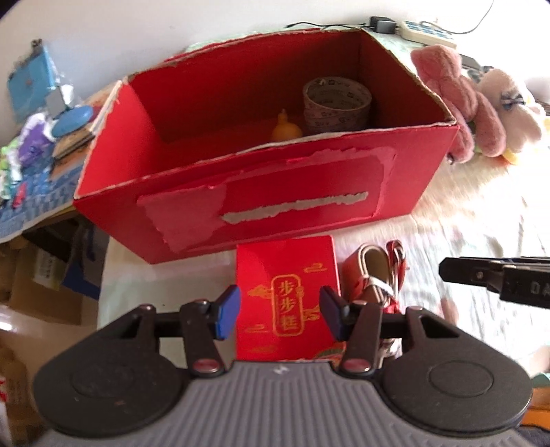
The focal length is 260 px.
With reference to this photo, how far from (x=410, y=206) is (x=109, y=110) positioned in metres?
0.316

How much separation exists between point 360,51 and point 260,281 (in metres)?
0.282

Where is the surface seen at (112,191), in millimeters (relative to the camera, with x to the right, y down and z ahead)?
(-111, -24, 138)

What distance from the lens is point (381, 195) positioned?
20.4 centimetres

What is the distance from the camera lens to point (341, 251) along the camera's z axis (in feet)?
0.780

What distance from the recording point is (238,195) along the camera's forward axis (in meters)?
0.170

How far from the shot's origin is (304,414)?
0.044 metres

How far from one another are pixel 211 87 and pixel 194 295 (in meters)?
0.238

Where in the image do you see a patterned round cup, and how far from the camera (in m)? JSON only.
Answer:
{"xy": [336, 103], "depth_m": 0.311}

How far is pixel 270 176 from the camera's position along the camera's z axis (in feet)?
0.517

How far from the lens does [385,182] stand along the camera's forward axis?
7.42 inches

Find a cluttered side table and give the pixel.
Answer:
[43, 192]

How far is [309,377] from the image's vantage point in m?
0.056

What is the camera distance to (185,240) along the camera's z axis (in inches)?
8.35

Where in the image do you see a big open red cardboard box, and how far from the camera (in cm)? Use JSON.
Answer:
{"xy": [261, 203], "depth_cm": 18.4}

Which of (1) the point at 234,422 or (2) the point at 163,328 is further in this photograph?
(2) the point at 163,328

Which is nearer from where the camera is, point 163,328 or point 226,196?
point 163,328

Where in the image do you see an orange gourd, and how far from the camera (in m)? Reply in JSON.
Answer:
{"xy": [286, 130], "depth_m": 0.269}

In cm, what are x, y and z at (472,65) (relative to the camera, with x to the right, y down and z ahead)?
(46.2, -39.8, 39.5)

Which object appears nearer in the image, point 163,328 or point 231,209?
point 163,328

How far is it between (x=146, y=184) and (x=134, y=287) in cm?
15.3
